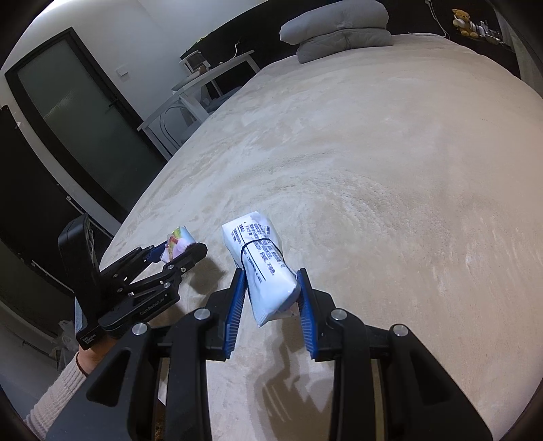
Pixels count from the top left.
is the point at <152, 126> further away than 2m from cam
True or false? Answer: false
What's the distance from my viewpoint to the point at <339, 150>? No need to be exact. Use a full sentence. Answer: Seen from the camera, the point at <339, 150> lies at a depth of 0.28m.
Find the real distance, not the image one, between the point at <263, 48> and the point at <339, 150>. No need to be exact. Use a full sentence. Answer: From the point at <263, 48> to the point at <339, 150> it is 1.72m.
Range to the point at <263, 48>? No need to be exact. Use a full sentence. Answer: The camera sees the point at <263, 48> at a depth of 1.29m.
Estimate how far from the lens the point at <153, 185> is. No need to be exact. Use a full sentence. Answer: From the viewpoint of this photo, the point at <153, 185> is 0.64m away.
